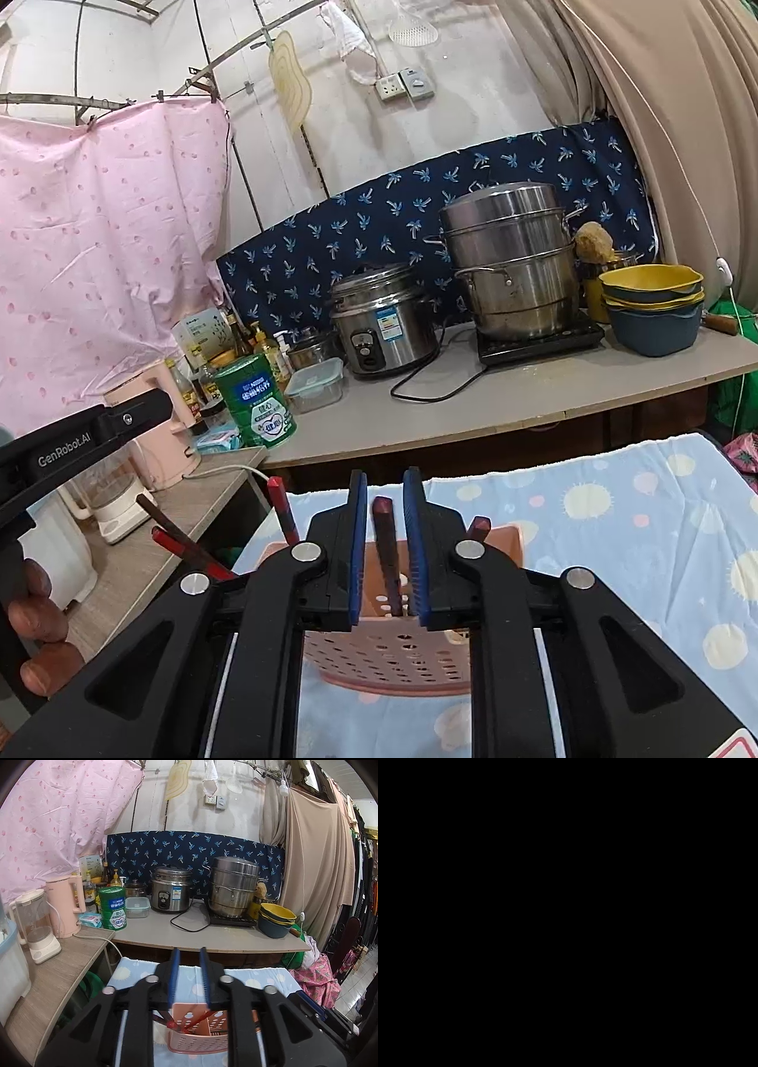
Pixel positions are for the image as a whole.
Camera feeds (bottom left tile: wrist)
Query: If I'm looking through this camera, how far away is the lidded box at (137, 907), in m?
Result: 0.730 m.
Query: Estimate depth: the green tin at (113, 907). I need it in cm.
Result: 56.5 cm.
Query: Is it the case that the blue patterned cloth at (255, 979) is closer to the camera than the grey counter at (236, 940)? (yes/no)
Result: Yes.
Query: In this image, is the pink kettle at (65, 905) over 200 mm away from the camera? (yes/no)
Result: Yes.
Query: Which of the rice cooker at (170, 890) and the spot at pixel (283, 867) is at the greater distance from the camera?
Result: The spot at pixel (283, 867).
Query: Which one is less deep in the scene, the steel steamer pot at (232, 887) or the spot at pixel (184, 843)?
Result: The steel steamer pot at (232, 887).
